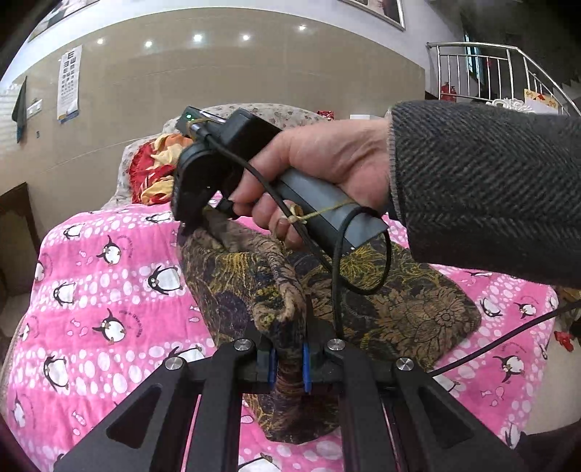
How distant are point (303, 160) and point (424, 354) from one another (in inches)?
9.23

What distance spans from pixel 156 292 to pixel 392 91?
6.987ft

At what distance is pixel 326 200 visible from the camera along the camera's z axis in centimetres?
12.7

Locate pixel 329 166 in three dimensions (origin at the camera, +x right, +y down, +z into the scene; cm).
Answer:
(2.3, -4.4, 12.1)

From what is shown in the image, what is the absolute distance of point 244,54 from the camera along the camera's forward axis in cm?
93.8

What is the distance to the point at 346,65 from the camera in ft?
3.971

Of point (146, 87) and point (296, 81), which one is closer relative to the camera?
point (146, 87)

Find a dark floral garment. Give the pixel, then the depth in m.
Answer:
(399, 301), 0.269 m

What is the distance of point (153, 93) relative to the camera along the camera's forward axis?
846 mm

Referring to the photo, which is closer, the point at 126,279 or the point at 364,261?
the point at 126,279

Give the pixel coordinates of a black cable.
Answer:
(490, 346)

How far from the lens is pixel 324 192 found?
0.129 meters

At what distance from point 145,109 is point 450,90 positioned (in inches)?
108.00

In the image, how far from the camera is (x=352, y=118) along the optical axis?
143.9 centimetres

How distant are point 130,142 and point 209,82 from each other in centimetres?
55.1

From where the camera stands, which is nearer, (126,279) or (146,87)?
(126,279)

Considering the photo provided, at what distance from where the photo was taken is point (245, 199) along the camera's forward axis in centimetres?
14.6

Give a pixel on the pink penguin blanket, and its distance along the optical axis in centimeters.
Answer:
(109, 276), 25.5 centimeters

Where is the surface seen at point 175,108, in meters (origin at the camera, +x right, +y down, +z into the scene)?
(-0.627, -0.738, 0.947)

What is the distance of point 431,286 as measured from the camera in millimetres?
287
